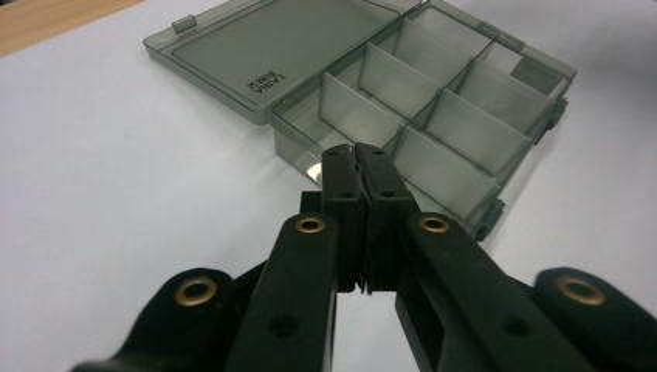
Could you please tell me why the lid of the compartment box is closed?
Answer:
The lid of the compartment box is actually open, not closed.
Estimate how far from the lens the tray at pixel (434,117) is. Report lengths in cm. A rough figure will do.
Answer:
roughly 24 centimeters
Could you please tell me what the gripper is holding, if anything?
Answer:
It doesn't appear to be holding anything.
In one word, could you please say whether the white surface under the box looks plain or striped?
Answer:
Plain
